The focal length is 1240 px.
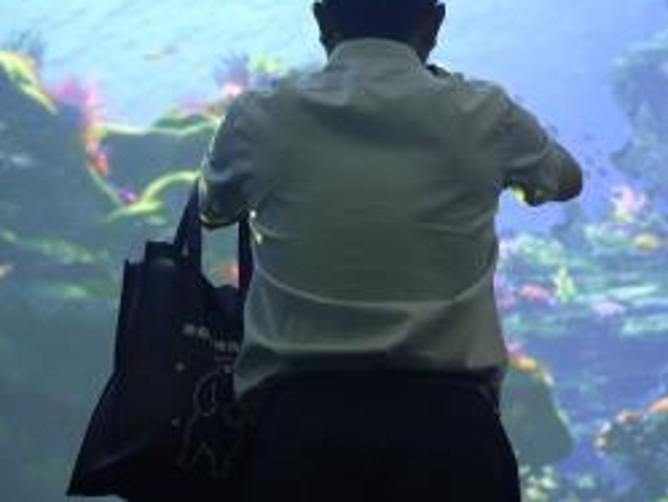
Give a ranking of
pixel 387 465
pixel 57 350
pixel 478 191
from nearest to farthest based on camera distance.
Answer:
pixel 387 465, pixel 478 191, pixel 57 350

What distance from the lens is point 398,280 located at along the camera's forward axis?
1.85 m

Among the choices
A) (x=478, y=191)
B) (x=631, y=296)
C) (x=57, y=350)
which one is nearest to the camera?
(x=478, y=191)

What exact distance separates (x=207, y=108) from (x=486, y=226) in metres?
20.3

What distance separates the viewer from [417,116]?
6.48 ft

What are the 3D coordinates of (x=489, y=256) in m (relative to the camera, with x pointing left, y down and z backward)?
(-0.25, 0.01, -1.96)

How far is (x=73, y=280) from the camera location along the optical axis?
17448mm

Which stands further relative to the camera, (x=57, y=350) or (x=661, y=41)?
(x=661, y=41)

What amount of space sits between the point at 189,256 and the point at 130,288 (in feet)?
0.38

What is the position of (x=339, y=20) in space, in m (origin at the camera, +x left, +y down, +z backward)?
(-0.01, -0.40, -2.19)

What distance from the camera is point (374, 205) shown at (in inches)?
75.1

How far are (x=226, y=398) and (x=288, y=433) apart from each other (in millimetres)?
358

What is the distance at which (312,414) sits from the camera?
5.69ft

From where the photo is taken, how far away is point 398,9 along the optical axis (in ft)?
7.11

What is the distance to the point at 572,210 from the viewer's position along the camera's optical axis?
41875mm

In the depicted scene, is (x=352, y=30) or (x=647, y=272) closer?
(x=352, y=30)

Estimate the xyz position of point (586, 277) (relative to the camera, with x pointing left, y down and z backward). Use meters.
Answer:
(-8.11, 0.86, -39.36)

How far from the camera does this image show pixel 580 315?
127 ft

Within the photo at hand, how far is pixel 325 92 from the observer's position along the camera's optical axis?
78.8 inches

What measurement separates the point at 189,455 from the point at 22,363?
15442 millimetres

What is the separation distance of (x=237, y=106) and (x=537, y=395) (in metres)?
16.7

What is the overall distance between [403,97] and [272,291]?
38cm
